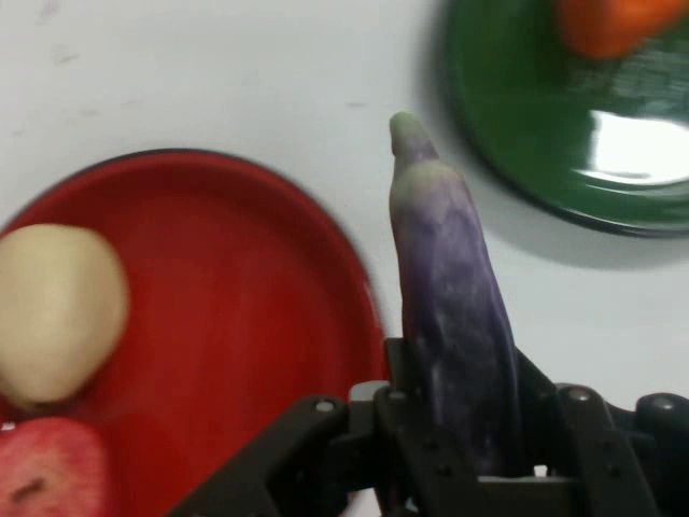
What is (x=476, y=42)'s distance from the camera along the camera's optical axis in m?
0.367

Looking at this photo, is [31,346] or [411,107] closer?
[31,346]

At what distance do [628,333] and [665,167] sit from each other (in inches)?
3.57

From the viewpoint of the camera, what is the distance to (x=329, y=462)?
129mm

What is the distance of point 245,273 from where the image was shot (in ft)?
1.205

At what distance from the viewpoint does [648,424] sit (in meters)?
0.138

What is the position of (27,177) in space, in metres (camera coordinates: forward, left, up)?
(0.401, 0.194, 0.049)

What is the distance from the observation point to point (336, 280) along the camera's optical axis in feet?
1.165

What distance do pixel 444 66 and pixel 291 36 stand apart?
96 millimetres

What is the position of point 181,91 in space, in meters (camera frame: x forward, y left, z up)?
(0.402, 0.101, 0.103)

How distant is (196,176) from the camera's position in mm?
361

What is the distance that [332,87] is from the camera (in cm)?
39.1

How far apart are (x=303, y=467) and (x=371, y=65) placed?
1.015 ft

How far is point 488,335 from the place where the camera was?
0.478 feet

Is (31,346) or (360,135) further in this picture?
(360,135)

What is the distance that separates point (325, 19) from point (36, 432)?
27.9 cm

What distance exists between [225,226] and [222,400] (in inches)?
3.82

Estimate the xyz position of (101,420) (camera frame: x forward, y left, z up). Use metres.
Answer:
(0.352, 0.131, -0.087)

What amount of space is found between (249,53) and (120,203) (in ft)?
0.398

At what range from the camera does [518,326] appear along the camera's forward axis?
348 mm
